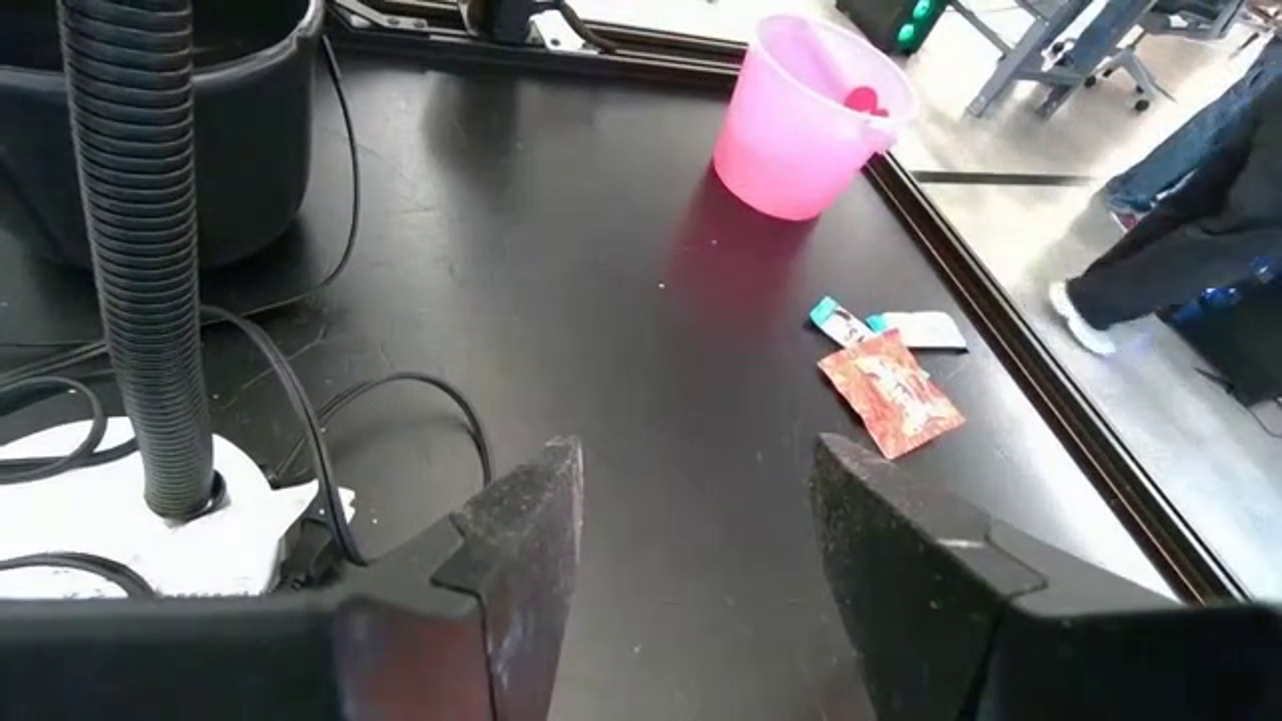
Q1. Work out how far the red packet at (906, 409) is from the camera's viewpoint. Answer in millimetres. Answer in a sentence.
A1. Along the camera's viewing axis, the red packet at (906, 409) is 451 millimetres out.

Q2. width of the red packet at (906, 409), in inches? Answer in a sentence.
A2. The true width of the red packet at (906, 409) is 3.2 inches.

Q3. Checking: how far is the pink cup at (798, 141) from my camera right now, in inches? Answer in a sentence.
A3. The pink cup at (798, 141) lies at roughly 19.7 inches from the camera.

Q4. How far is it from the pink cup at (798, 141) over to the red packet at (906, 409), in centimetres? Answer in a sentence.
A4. The 3D distance between the pink cup at (798, 141) and the red packet at (906, 409) comes to 21.9 centimetres.

